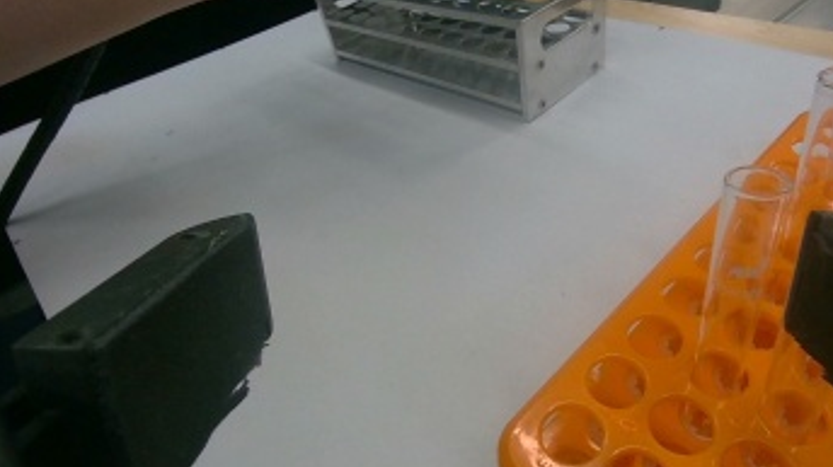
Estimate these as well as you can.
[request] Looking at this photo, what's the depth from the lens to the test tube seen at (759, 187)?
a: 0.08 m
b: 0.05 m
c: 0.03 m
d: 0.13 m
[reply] d
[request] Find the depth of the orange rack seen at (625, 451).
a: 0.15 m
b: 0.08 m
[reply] a
